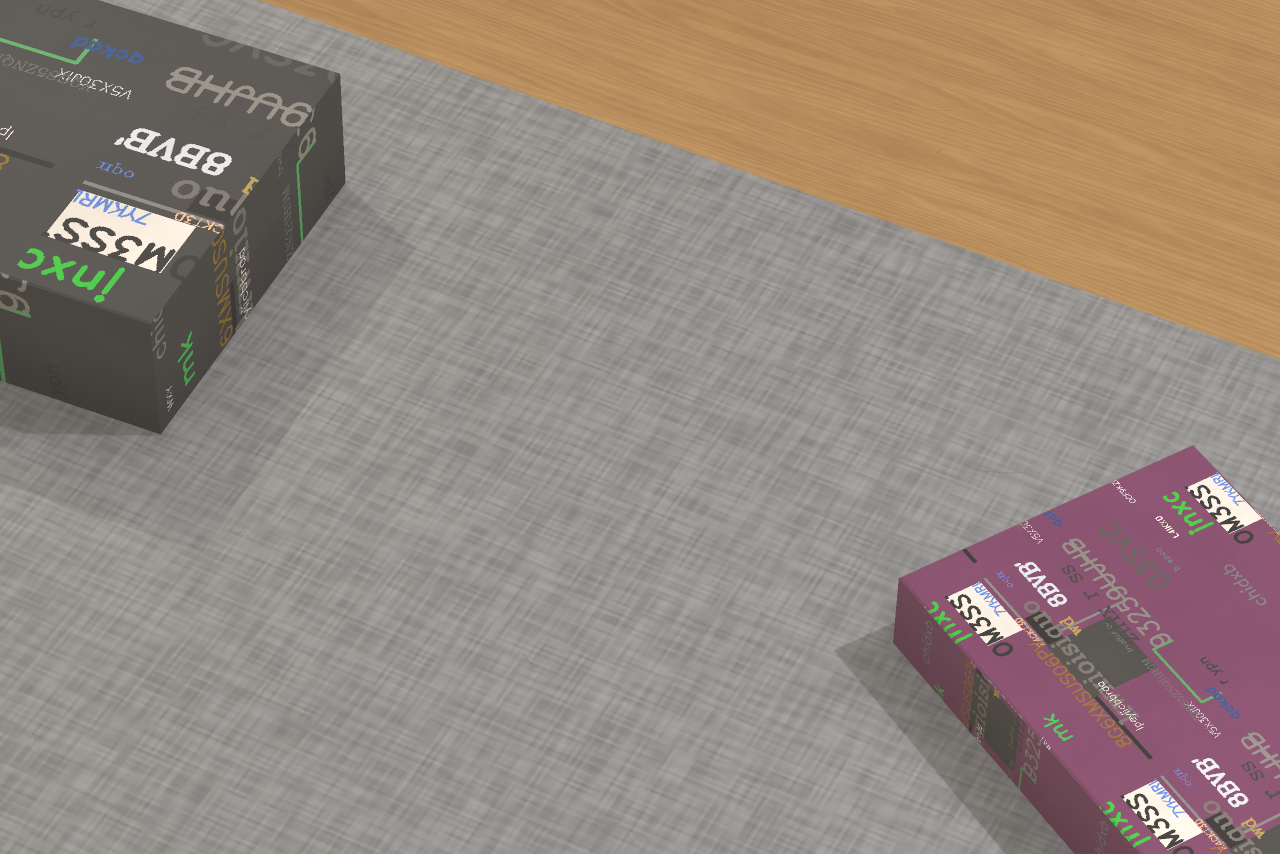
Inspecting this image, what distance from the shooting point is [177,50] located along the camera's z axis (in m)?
1.568

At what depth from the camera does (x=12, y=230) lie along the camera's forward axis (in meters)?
1.495

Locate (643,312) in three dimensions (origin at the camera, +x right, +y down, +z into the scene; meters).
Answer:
(0.001, -0.044, 1.553)

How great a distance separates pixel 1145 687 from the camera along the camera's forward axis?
1377mm

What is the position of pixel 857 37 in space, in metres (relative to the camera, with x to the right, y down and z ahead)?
(0.155, -0.278, 2.901)

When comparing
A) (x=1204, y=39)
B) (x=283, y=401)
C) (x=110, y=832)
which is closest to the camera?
(x=110, y=832)

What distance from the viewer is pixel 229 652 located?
4.690ft

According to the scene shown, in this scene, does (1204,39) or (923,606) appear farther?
(1204,39)

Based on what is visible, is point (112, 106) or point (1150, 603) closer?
point (1150, 603)

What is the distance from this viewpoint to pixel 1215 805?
4.401 feet

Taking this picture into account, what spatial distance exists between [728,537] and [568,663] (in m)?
0.084

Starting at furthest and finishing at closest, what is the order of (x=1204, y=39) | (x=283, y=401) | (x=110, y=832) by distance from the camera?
(x=1204, y=39), (x=283, y=401), (x=110, y=832)

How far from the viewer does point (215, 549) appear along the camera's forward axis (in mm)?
1464

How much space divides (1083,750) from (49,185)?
44.6cm

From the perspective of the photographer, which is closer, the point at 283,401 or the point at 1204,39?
the point at 283,401

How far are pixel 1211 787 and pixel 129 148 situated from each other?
0.478m

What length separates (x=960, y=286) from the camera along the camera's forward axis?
1.566 meters

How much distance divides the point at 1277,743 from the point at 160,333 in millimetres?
428

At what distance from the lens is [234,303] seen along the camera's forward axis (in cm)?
153.1

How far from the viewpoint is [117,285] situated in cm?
147.5

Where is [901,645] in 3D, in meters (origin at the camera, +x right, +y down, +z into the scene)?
(0.092, 0.077, 1.430)

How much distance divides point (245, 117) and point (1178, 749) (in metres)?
0.439

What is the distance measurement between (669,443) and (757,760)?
0.155 meters
